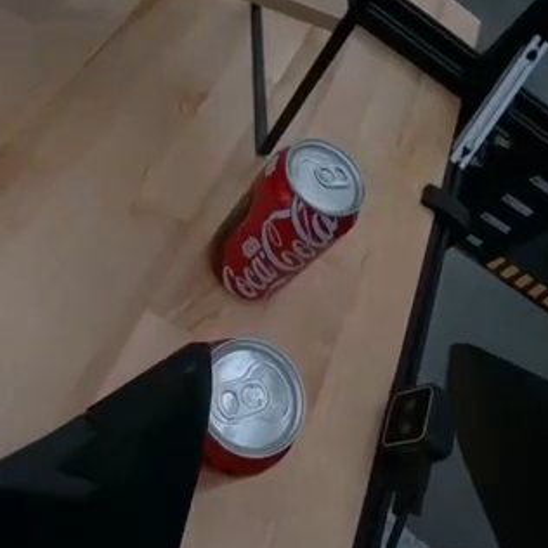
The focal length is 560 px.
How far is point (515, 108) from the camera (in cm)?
67.0
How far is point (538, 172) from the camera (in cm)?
69.7
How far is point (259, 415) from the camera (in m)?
0.251
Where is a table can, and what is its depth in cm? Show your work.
Position in the image: (252, 397)
Edges: (252, 471), (259, 340)
Size in the image = sqrt((259 - 252)^2 + (471 - 340)^2) = 131 px
Physical size: about 5.9 cm
Depth = focal length * physical size / size in the image = 560 * 5.9 / 131 = 25.2 cm
